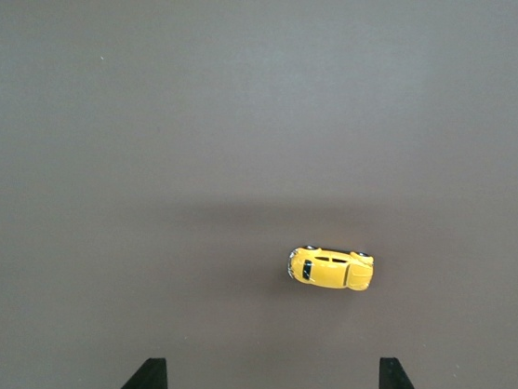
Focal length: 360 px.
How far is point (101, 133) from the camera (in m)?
0.441
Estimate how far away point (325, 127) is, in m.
0.439
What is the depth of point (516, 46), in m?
0.414
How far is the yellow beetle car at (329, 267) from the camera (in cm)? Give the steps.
True span ≈ 10.8 cm
Opposite edges: (289, 262), (372, 273)
Apparent span = √((372 − 289)² + (273 − 262)²) = 84 px
Distance = focal length × true span / apparent span = 360 × 10.8 / 84 = 46.3 cm
